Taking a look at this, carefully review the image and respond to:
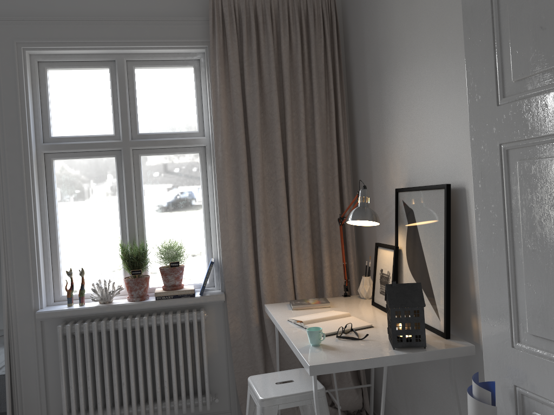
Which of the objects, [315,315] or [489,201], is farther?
[315,315]

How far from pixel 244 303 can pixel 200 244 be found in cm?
49

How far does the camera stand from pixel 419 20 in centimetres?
214

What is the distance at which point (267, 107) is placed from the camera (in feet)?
9.70

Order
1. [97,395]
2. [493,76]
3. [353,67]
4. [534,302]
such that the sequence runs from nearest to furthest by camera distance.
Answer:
[534,302] → [493,76] → [97,395] → [353,67]

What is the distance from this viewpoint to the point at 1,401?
269cm

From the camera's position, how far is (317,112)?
2965 millimetres

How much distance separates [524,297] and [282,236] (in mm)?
1700

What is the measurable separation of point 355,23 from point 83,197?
199cm

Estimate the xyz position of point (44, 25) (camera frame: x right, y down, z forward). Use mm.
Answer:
(-1366, -1058, 2813)

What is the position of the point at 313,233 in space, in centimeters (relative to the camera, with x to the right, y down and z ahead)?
(23, 18, 304)

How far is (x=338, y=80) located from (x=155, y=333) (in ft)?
6.23

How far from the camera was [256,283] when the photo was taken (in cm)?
291

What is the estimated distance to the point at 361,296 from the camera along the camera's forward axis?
275 cm

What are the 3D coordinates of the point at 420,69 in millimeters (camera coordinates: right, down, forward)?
(645, -613, 2153)

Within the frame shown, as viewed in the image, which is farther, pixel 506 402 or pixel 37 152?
pixel 37 152

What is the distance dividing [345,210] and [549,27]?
1.62 metres

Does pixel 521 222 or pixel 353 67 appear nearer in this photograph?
pixel 521 222

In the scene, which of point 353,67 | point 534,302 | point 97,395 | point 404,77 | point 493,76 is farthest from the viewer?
point 353,67

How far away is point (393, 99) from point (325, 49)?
791 mm

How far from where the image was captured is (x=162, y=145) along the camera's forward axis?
3019 mm

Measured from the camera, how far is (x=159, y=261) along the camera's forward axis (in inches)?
121

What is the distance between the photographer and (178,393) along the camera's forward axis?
9.65ft
